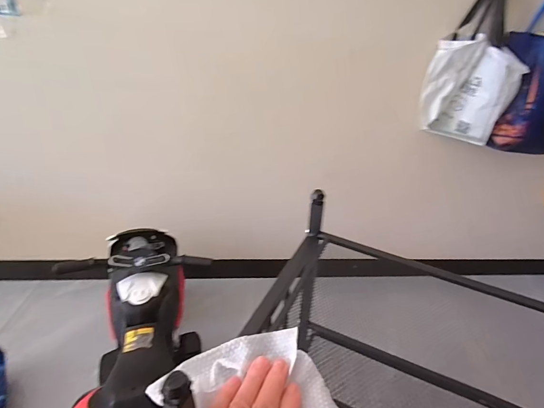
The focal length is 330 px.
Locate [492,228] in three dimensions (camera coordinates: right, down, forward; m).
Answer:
(1.039, 0.115, 1.463)

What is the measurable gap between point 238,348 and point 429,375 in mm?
360

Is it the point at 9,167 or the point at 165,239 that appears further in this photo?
the point at 9,167

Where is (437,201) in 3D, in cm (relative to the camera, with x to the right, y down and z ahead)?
(77.9, -1.4, 148.1)

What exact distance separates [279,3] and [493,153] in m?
1.051

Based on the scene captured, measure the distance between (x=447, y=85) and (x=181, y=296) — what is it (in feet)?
3.351

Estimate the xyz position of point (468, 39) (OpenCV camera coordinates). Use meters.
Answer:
(0.607, -0.508, 0.959)

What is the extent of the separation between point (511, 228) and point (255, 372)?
1617mm

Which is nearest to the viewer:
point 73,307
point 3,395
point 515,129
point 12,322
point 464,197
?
point 3,395

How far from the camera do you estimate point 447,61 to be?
0.942 meters

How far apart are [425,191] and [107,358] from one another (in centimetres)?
136.5

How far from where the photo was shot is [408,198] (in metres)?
1.503

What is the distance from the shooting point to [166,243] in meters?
1.018

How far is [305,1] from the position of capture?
1.210m

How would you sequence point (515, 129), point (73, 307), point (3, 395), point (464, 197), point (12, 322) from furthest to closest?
point (464, 197), point (73, 307), point (12, 322), point (515, 129), point (3, 395)

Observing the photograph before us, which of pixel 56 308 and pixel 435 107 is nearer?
pixel 435 107

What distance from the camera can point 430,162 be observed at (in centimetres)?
140.4

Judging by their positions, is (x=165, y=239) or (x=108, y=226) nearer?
(x=165, y=239)

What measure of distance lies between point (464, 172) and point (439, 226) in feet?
0.942

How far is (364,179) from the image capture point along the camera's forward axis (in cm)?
149.2

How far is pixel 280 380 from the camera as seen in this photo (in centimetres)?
27.1

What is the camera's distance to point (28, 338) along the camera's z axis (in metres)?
1.177

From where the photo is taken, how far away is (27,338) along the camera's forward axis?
1175 millimetres
